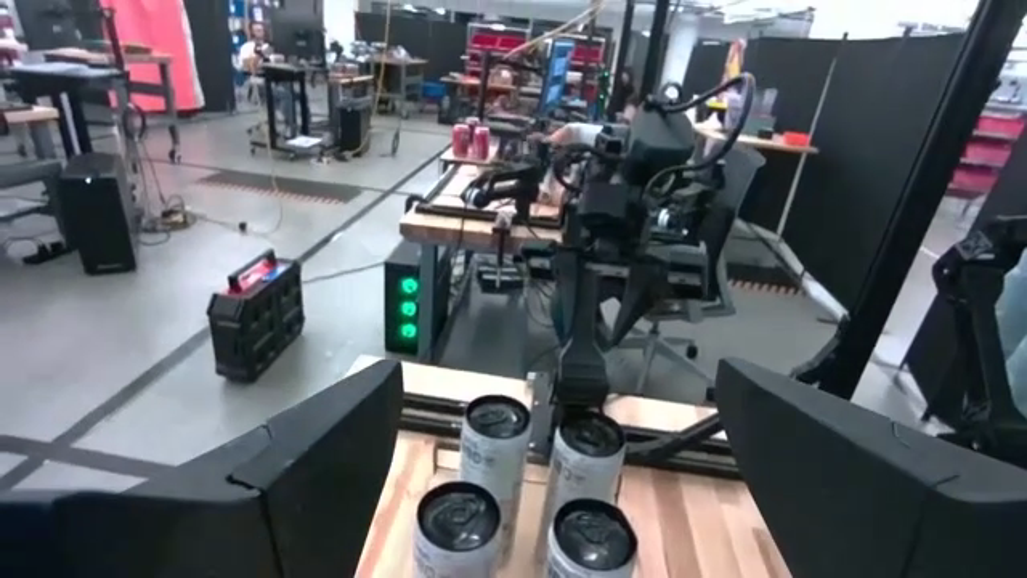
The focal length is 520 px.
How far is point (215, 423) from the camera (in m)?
1.99
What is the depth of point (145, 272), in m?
3.05
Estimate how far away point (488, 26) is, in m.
5.23
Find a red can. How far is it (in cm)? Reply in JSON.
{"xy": [466, 145], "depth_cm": 229.9}
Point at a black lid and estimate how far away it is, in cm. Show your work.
Position in the image: (458, 511)
Edges: (418, 516), (498, 516)
Size in pixels = 498 - 418 = 80 px
True size ~ 5.1 cm
Distance = focal length * true size / size in pixels = 520 * 5.1 / 80 = 33.1 cm
